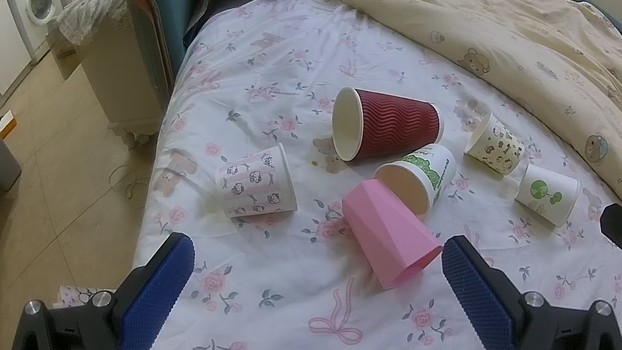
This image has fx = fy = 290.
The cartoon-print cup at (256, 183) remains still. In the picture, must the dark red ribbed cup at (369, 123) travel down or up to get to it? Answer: down
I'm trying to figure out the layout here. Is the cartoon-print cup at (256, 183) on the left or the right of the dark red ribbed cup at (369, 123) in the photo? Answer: left
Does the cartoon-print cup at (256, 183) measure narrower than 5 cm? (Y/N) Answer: N
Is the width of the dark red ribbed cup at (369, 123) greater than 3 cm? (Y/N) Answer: Y
